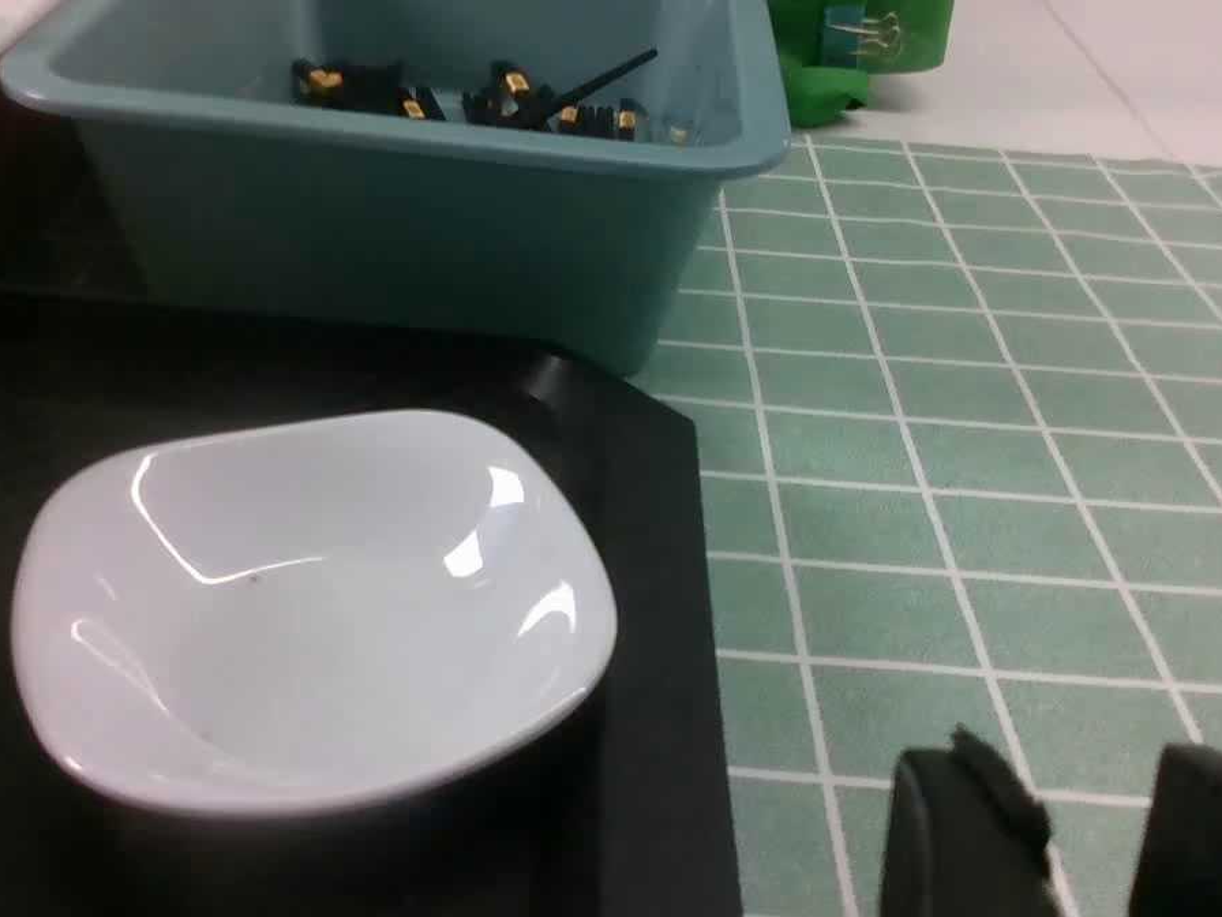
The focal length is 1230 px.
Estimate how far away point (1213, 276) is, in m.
0.528
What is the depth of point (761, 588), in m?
0.349
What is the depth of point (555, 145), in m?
0.352
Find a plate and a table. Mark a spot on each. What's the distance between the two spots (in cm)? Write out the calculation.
Plate: at (310, 613), depth ≈ 31.3 cm
Table: at (1007, 546), depth ≈ 37.4 cm
Difference across the image ≈ 19.6 cm
Depth difference = 37.4 − 31.3 = 6.1 cm
Total distance = √(difference across the image² + depth difference²) = √(19.6² + 6.1²) = 20.5 cm
